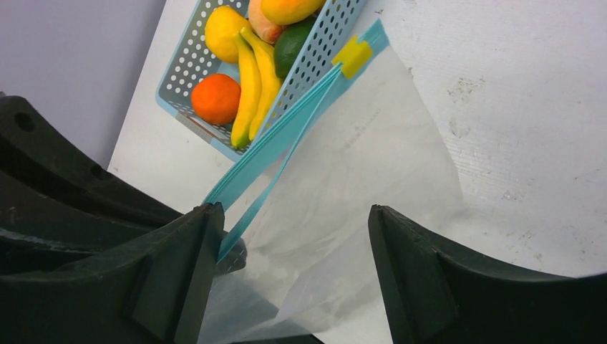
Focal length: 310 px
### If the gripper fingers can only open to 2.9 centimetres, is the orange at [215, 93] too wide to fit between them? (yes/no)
yes

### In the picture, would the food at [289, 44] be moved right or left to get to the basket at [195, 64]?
left

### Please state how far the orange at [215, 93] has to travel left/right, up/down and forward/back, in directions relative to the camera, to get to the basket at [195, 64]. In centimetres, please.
4.9 centimetres to the left, 6.1 centimetres up and 5.7 centimetres forward

